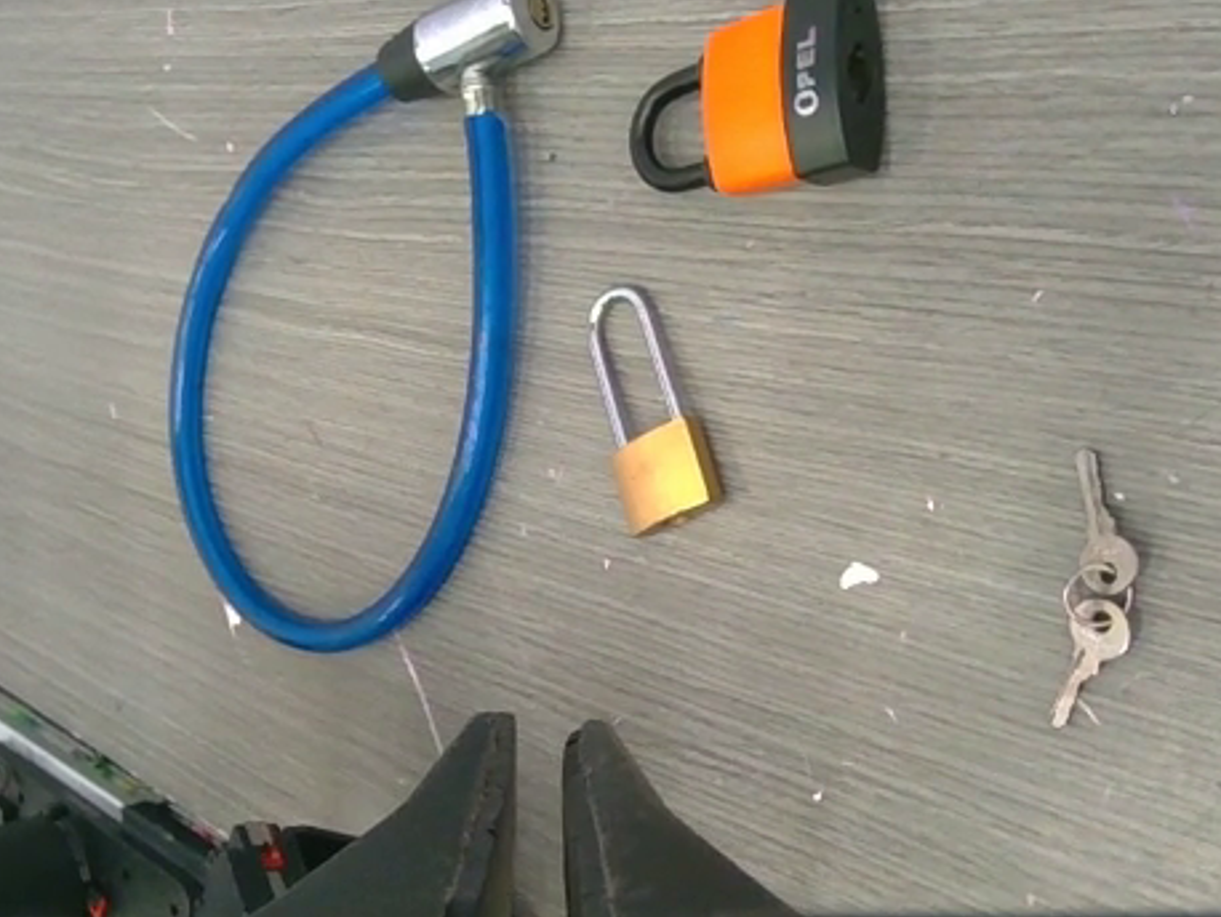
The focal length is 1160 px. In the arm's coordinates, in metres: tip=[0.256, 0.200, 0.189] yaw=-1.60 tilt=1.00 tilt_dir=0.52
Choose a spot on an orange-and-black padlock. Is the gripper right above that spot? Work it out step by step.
Orange-and-black padlock: at (785, 81)
Going straight down, the gripper lands at: (994, 633)
Error right in the image ~ -0.044 m
Error up in the image ~ 0.136 m
Image right, in the arm's axes = (cos(yaw), sin(yaw)) = (cos(-1.60), sin(-1.60)) = (-0.029, -1.000)
Image up, in the arm's axes = (-sin(yaw), cos(yaw)) = (1.000, -0.029)
Move = error right * image right + error up * image up = -0.044 * (-0.029, -1.000) + 0.136 * (1.000, -0.029) = (0.137, 0.040) m
Goal = tip + move = (0.256, 0.200) + (0.137, 0.040) = (0.393, 0.240) m
Distance to move = sqrt(0.137**2 + 0.040**2) = 0.143 m
Lined up (within 0.02 m)? 0.143 >= 0.02, so no
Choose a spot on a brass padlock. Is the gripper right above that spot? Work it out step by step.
Brass padlock: at (667, 478)
Going straight down, the gripper lands at: (994, 633)
Error right in the image ~ -0.088 m
Error up in the image ~ 0.040 m
Image right, in the arm's axes = (cos(yaw), sin(yaw)) = (cos(-1.60), sin(-1.60)) = (-0.029, -1.000)
Image up, in the arm's axes = (-sin(yaw), cos(yaw)) = (1.000, -0.029)
Move = error right * image right + error up * image up = -0.088 * (-0.029, -1.000) + 0.040 * (1.000, -0.029) = (0.043, 0.087) m
Goal = tip + move = (0.256, 0.200) + (0.043, 0.087) = (0.299, 0.287) m
Distance to move = sqrt(0.043**2 + 0.087**2) = 0.097 m
Lined up (within 0.02 m)? 0.097 >= 0.02, so no
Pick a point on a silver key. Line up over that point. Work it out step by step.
Silver key: at (1099, 627)
Going straight down, the gripper lands at: (994, 633)
Error right in the image ~ 0.025 m
Error up in the image ~ 0.004 m
Image right, in the arm's axes = (cos(yaw), sin(yaw)) = (cos(-1.60), sin(-1.60)) = (-0.029, -1.000)
Image up, in the arm's axes = (-sin(yaw), cos(yaw)) = (1.000, -0.029)
Move = error right * image right + error up * image up = 0.025 * (-0.029, -1.000) + 0.004 * (1.000, -0.029) = (0.003, -0.025) m
Goal = tip + move = (0.256, 0.200) + (0.003, -0.025) = (0.259, 0.175) m
Distance to move = sqrt(0.003**2 + (-0.025)**2) = 0.025 m
Lined up before the move (within 0.02 m)? 0.025 >= 0.02, so no
